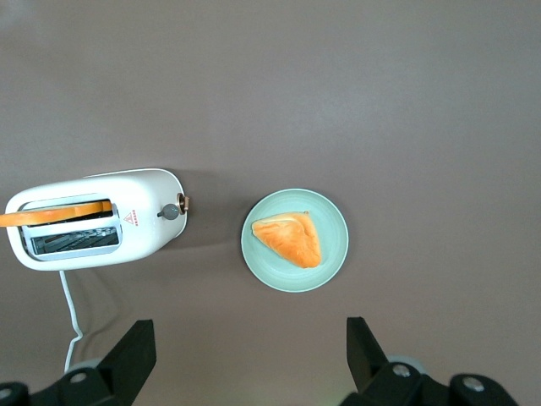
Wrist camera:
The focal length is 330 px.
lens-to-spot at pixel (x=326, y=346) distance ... 665 millimeters
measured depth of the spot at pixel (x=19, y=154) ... 616 millimeters
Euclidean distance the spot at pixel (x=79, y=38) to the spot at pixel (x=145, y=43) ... 120 millimeters
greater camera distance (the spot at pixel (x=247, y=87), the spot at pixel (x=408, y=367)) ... The spot at pixel (x=247, y=87)
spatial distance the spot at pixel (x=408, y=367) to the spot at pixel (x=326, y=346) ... 625 millimeters
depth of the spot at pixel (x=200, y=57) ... 586 millimeters
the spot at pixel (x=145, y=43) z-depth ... 584 millimeters
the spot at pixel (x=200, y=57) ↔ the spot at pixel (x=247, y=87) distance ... 99 millimeters
